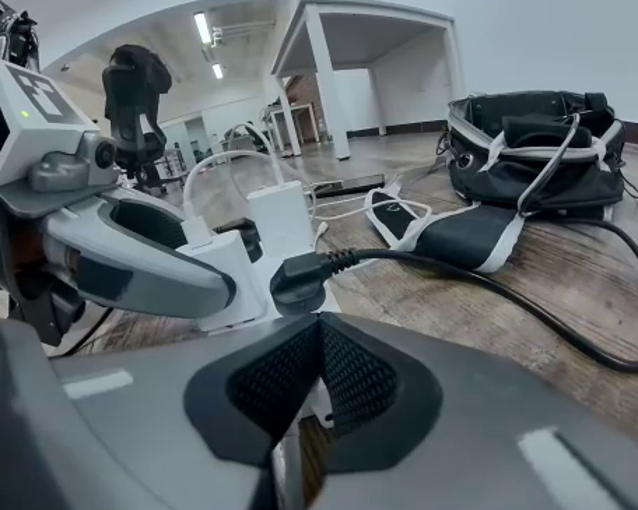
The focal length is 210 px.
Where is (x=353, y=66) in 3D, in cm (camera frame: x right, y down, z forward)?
(31.0, -168.7, 141.2)

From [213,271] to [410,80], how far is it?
1.955m

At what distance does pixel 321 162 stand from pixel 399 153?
39.7cm

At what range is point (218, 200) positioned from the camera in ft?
2.314

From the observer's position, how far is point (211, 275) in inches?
4.15

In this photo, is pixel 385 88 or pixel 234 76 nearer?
pixel 385 88

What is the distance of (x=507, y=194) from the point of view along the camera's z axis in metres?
0.188

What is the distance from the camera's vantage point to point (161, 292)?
0.087 m

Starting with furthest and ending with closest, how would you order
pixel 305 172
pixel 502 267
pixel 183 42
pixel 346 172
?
pixel 183 42 → pixel 305 172 → pixel 346 172 → pixel 502 267

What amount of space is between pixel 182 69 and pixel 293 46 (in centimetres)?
600.7

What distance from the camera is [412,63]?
1.116 m

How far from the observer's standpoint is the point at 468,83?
86.4cm

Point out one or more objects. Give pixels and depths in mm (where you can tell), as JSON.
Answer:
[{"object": "black bag", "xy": [536, 153]}, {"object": "black plug", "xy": [298, 281], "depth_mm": 132}]

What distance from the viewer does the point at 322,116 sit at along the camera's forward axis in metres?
3.199

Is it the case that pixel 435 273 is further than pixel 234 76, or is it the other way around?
pixel 234 76

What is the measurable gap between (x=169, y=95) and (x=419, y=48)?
6.490 m

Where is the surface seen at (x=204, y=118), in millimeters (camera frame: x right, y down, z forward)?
(-3234, -3647, 4619)

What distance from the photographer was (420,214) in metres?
0.257
